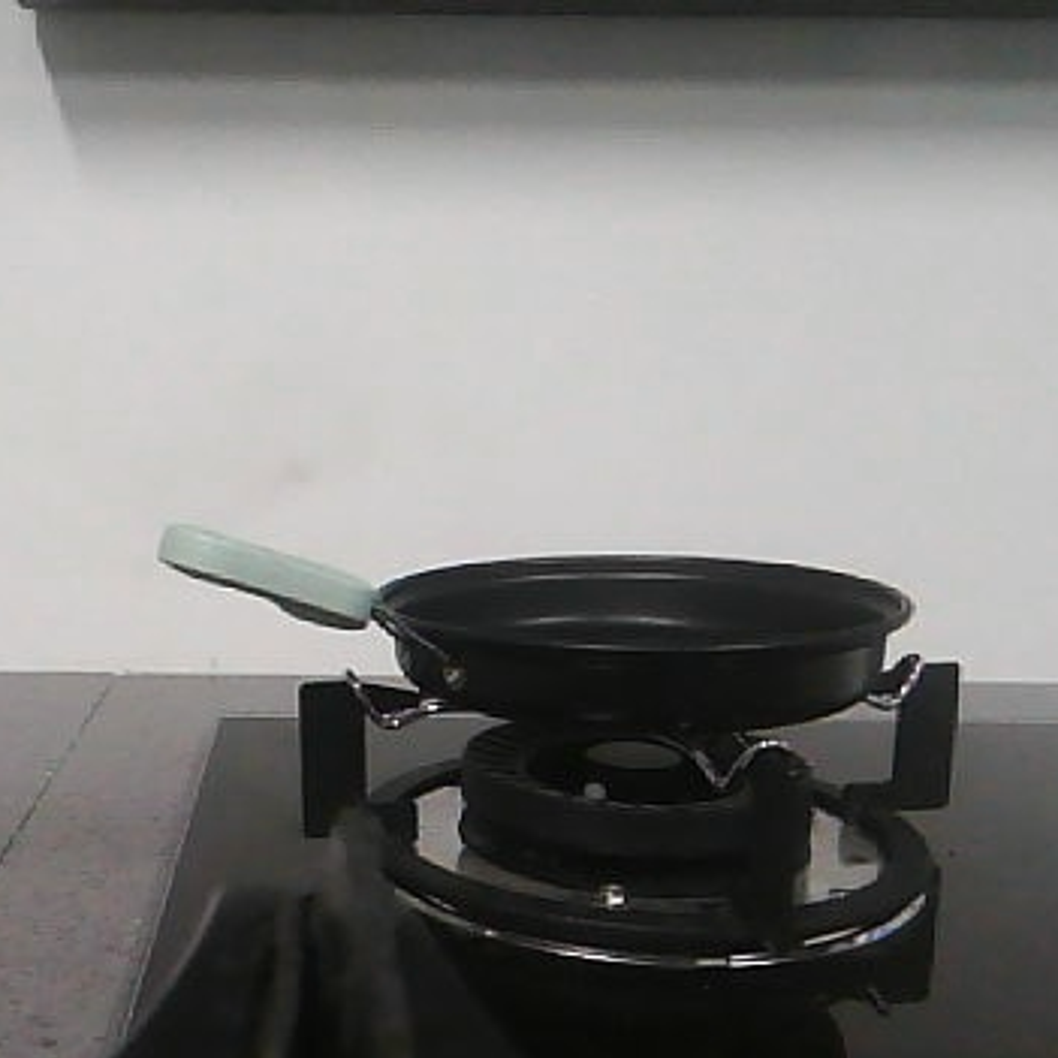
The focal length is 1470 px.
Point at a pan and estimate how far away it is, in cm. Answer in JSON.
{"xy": [749, 676], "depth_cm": 39.0}
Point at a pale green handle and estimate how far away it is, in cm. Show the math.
Location: (327, 595)
Endpoints: (161, 540), (370, 610)
Size in pixels = sqrt((370 - 161)^2 + (610 - 540)^2) = 220 px
Actual size ≈ 6.2 cm
Distance from the camera = focal length * actual size / size in pixels = 1470 * 6.2 / 220 = 41.4 cm
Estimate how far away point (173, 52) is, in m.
0.69
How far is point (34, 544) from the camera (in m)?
0.75
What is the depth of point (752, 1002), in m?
0.39
